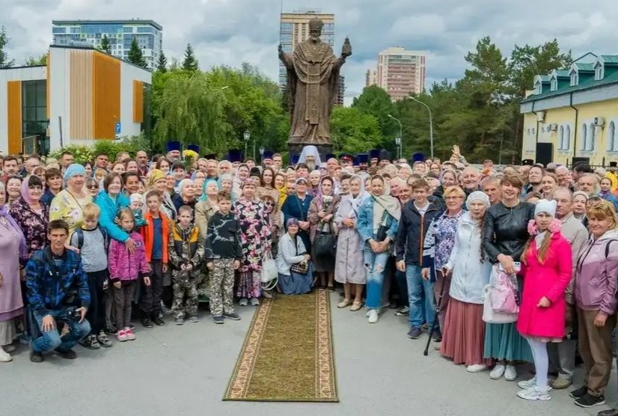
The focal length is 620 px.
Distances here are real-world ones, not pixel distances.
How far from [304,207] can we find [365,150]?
59.4 meters

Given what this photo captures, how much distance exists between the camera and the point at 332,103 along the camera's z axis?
16151mm

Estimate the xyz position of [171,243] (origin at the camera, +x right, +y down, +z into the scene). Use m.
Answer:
(-1.65, 0.43, 7.47)

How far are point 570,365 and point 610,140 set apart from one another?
104ft

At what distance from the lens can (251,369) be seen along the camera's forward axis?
5941 mm

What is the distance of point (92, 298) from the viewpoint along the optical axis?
654cm

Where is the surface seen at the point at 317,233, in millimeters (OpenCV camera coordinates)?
(123, 372, 8993)

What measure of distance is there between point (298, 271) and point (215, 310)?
5.68 ft

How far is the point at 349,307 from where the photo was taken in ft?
27.6

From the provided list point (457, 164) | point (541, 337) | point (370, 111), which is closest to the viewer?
point (541, 337)

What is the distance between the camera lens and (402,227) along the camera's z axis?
7326mm

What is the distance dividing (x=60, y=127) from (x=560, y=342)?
35.7 metres

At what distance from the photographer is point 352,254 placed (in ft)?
27.3

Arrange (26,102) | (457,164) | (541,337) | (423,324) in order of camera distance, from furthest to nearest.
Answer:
(26,102) > (457,164) > (423,324) > (541,337)

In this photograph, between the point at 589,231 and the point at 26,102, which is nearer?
the point at 589,231

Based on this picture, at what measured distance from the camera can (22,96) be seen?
144 feet

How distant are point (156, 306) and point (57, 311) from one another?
61.4 inches

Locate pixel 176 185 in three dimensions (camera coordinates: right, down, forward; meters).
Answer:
(-2.07, -0.36, 9.65)

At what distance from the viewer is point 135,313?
303 inches

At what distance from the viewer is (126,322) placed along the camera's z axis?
23.0 feet

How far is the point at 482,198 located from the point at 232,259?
10.4ft

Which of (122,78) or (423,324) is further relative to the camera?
(122,78)

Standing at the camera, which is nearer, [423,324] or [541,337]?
[541,337]
